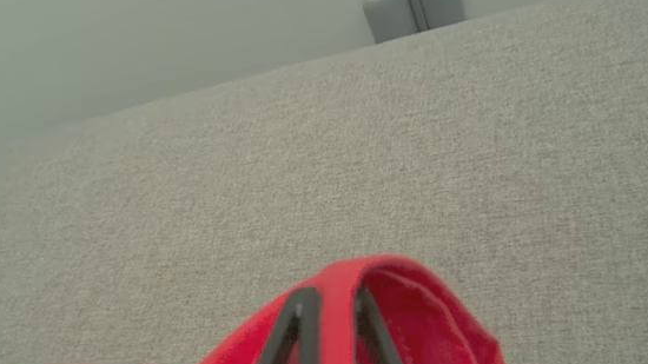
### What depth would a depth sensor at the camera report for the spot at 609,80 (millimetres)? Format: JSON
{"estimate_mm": 259}

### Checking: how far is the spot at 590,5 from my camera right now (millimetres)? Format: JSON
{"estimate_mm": 312}

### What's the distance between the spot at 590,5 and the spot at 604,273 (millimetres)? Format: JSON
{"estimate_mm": 174}

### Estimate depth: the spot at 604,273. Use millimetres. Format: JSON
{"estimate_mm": 195}

